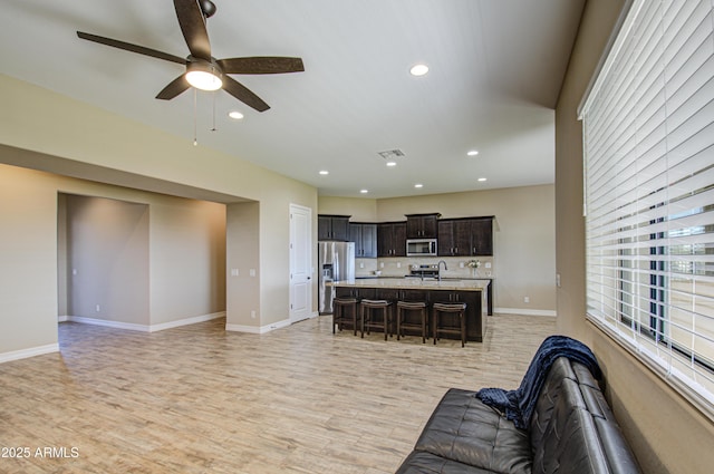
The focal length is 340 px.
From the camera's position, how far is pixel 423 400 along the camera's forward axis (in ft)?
10.5

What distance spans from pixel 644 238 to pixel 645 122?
0.50 m

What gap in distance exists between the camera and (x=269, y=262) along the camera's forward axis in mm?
6145

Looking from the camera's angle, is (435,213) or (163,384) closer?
(163,384)

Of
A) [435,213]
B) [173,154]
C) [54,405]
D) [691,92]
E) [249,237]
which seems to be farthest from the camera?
[435,213]

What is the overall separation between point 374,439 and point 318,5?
304cm

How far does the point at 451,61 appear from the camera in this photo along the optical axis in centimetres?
269

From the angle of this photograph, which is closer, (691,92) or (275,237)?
(691,92)

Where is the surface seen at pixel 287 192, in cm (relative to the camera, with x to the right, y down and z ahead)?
(-139, -89, 669)

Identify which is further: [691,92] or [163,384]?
[163,384]

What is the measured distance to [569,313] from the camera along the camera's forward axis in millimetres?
2760

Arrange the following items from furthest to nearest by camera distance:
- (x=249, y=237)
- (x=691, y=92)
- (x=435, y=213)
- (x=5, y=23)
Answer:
(x=435, y=213), (x=249, y=237), (x=5, y=23), (x=691, y=92)

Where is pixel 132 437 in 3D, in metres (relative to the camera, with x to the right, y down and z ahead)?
(-1.75, 1.56, 2.60)

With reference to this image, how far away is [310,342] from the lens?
17.4 ft

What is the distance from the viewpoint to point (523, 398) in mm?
2105

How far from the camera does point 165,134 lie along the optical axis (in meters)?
4.21

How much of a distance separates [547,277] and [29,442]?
8.31 m

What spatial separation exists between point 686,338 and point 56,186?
23.4ft

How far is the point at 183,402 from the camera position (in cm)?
322

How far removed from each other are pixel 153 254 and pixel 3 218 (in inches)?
82.0

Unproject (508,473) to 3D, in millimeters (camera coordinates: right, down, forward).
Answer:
(709, 1109, 1571)

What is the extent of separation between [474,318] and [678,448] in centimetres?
449

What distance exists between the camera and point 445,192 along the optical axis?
27.2ft
